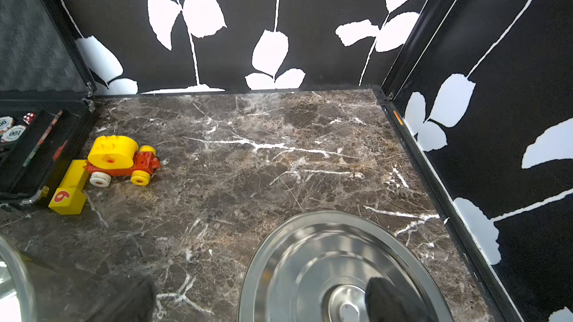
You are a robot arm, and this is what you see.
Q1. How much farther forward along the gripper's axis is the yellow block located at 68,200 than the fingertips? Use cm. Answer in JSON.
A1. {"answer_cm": 19.8}

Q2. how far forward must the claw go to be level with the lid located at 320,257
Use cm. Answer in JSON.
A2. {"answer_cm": 15.3}

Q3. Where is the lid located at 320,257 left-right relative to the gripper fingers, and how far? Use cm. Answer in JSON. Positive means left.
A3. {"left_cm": -8.5}

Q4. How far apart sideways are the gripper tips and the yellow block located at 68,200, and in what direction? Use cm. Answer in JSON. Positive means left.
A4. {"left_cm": 27.9}

